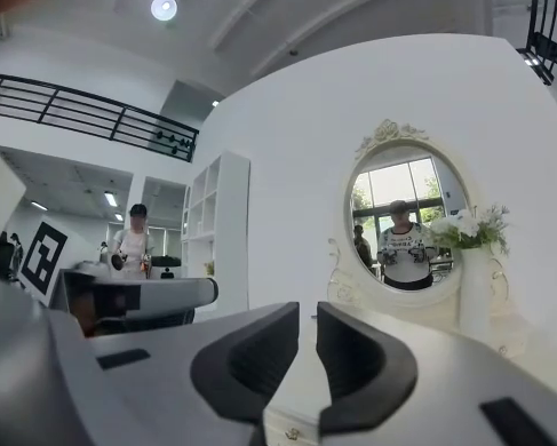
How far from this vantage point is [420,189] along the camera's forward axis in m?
0.48

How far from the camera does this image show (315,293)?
0.78 metres

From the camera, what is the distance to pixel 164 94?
9.963 feet

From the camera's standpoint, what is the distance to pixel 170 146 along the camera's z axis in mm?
3132

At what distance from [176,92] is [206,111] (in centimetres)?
101.0

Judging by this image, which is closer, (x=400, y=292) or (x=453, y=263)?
(x=453, y=263)

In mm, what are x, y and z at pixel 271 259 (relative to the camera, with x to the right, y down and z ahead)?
(-44, 218, 1046)

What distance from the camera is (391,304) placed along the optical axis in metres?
0.49

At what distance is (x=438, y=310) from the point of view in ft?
1.23

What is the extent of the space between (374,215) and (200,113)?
548.4 cm

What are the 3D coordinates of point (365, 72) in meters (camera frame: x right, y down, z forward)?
(0.455, -0.853, 0.703)

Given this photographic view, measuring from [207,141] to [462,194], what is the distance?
10.110 feet

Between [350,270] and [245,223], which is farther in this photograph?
[245,223]

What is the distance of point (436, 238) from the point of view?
362mm

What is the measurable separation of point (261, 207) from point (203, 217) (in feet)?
1.81

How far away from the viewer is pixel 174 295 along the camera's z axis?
12.4cm

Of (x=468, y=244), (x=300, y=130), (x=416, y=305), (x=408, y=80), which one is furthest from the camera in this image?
(x=300, y=130)

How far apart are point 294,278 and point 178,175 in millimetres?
3044

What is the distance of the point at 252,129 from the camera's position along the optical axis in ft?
4.91

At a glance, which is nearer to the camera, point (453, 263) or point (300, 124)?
point (453, 263)

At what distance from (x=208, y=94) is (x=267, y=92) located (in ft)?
11.76

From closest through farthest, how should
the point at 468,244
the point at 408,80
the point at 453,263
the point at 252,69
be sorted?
the point at 468,244, the point at 453,263, the point at 408,80, the point at 252,69

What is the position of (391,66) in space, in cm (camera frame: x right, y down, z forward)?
(55.5, -82.6, 58.9)
